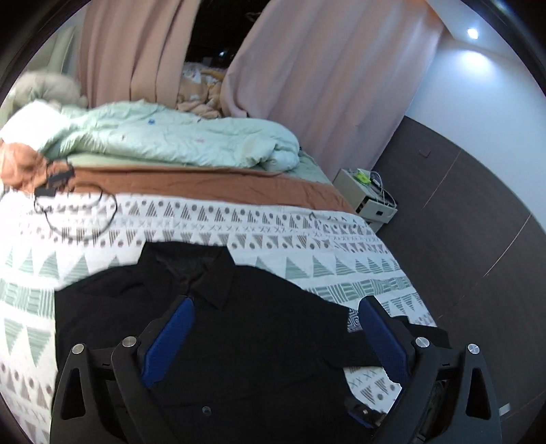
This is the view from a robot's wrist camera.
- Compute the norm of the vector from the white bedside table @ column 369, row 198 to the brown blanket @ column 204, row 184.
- 115.8 centimetres
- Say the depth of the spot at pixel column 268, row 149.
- 83.9 centimetres
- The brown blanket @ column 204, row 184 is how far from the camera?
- 63.4 centimetres
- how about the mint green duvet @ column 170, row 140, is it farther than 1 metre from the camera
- No
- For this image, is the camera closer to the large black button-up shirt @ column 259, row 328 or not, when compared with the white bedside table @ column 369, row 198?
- Yes
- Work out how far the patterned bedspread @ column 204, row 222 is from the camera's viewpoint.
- 52.3 centimetres
